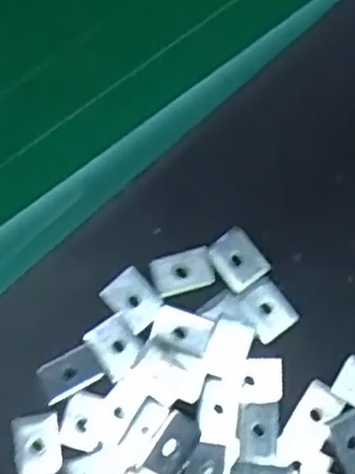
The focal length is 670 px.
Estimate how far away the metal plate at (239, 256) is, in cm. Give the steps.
Opposite edges: (220, 237), (254, 282)
True size ≈ 2.8 cm
Apparent size = sqrt((254 - 220)^2 + (282 - 237)^2) = 56 px
Depth = focal length * true size / apparent size = 670 * 2.8 / 56 = 33.5 cm
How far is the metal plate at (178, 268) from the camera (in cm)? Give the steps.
Opposite edges: (152, 280), (210, 264)
True size ≈ 3.0 cm
Apparent size = sqrt((210 - 152)^2 + (280 - 264)^2) = 60 px
Depth = focal length * true size / apparent size = 670 * 3.0 / 60 = 33.5 cm
